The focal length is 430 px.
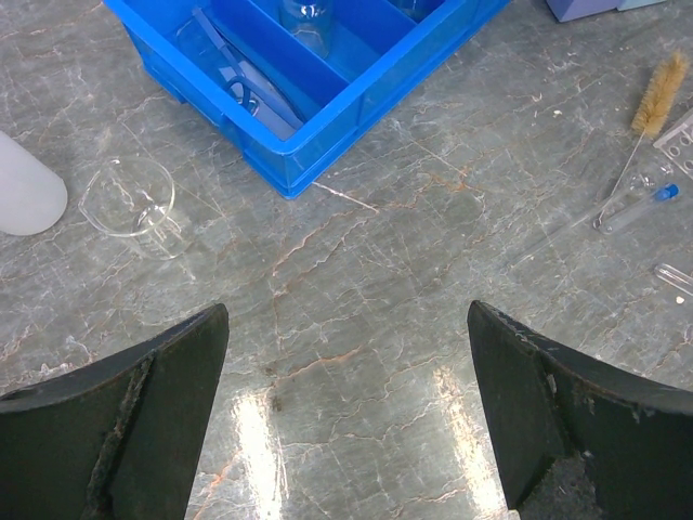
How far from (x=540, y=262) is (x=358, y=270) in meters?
0.158

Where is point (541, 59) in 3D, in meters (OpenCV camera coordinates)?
(0.193, -0.206, 0.428)

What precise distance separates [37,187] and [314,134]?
0.681ft

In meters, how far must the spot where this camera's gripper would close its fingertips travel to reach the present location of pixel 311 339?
0.188

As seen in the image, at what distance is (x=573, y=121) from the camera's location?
410 mm

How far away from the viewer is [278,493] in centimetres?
29.8

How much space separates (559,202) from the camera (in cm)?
38.4

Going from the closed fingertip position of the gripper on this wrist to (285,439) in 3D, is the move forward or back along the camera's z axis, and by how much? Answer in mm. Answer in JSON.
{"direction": "forward", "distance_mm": 159}

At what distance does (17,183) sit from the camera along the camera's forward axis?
288 millimetres

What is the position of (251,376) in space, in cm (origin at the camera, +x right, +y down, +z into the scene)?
(-7.6, 8.6, 31.8)

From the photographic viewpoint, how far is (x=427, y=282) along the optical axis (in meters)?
0.351

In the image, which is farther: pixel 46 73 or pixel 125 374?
pixel 46 73

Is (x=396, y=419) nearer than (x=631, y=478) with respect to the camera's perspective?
No

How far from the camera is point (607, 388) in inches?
3.01

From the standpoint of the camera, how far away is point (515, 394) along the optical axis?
107 mm

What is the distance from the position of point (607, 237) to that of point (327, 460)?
12.05 inches

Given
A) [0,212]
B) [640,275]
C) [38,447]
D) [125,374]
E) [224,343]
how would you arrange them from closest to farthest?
[38,447], [125,374], [224,343], [0,212], [640,275]

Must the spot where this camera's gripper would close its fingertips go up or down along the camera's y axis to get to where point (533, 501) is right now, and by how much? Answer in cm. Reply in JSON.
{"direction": "down", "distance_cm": 3.7}

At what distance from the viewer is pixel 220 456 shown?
0.301 m

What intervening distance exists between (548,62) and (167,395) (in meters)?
0.470

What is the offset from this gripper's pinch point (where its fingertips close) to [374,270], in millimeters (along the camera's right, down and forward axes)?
(19, -11, 201)

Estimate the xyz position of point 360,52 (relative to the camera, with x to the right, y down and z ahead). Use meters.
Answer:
(0.007, -0.198, 0.401)

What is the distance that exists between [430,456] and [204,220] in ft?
0.840

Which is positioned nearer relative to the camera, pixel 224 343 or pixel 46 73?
pixel 224 343

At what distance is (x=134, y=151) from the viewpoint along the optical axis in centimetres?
36.0

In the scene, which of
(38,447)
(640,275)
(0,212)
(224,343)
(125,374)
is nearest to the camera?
(38,447)

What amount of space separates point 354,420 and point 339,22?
1.189 ft
